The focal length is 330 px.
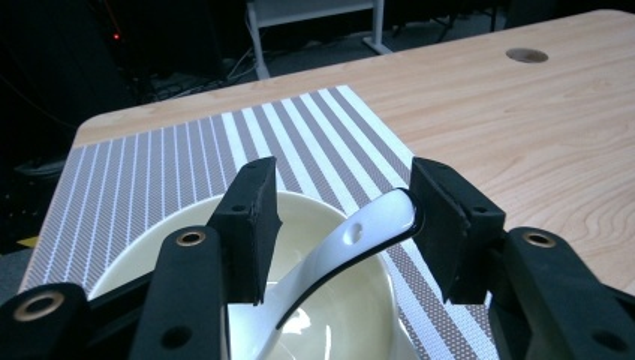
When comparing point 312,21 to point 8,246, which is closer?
point 8,246

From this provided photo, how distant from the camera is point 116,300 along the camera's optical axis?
64 millimetres

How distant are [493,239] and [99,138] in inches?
15.06

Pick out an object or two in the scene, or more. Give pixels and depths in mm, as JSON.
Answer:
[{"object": "cream bowl", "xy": [337, 315], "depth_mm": 169}, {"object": "striped placemat", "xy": [150, 173], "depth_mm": 293}]

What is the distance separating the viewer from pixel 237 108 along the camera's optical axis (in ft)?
1.202

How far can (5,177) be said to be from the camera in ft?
3.630

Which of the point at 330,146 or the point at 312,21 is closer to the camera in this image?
the point at 330,146

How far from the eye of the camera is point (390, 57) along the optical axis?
0.441m

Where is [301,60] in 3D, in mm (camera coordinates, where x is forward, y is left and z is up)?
(2030, 99, 746)

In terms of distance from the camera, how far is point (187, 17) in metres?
1.522

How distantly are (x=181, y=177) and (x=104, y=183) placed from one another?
0.228 ft

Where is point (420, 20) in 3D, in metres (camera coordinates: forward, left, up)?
(2.278, -0.721, 1.126)

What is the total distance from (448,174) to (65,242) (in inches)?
10.75

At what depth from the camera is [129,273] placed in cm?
14.2

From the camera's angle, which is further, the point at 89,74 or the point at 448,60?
the point at 89,74

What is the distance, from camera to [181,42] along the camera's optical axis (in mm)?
1649

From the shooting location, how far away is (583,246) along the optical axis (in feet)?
0.685

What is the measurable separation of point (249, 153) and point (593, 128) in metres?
0.322
